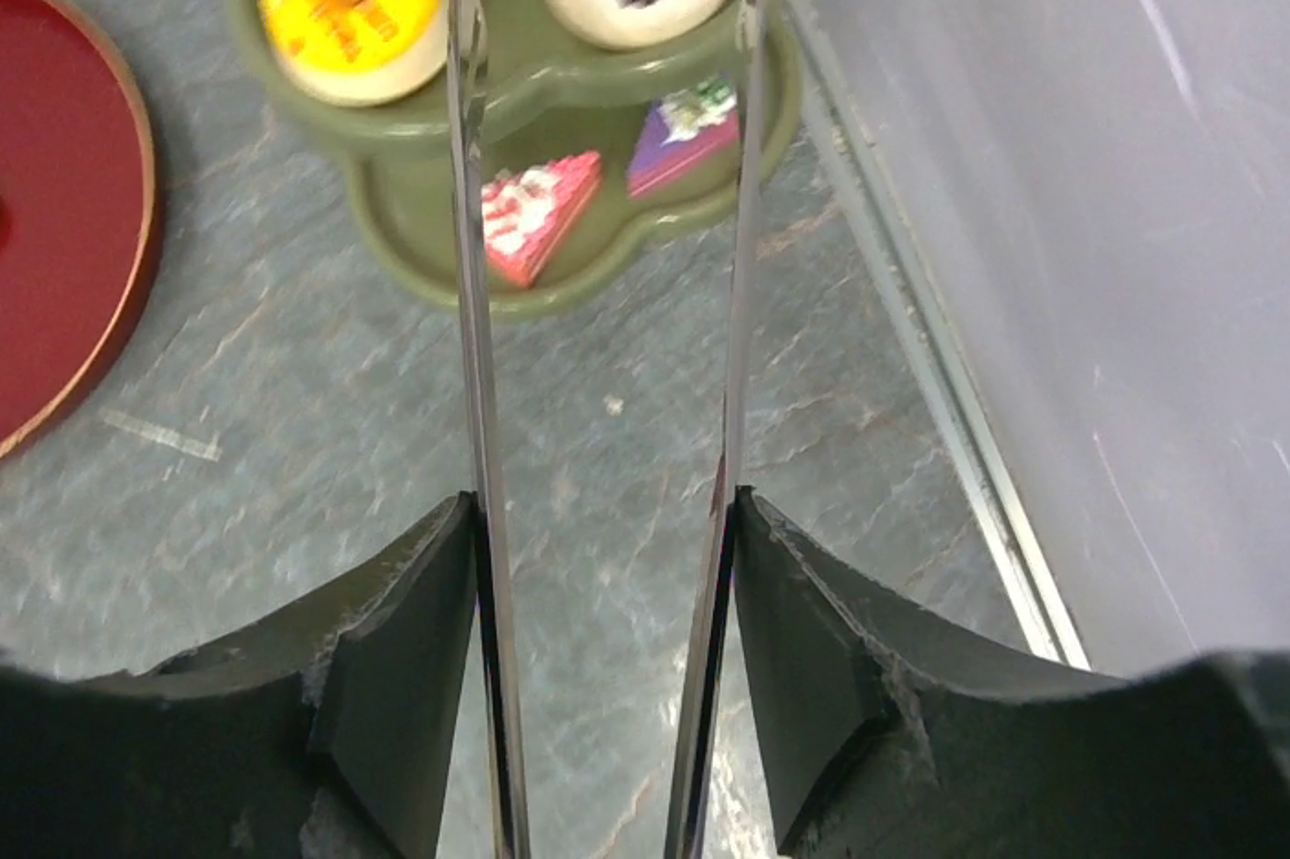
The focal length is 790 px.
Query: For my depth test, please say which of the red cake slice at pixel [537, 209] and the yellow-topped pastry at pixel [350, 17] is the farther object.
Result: the red cake slice
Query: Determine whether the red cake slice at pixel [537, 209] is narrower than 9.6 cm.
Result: yes
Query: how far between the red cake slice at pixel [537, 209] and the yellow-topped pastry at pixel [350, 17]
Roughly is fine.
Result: approx. 13 cm
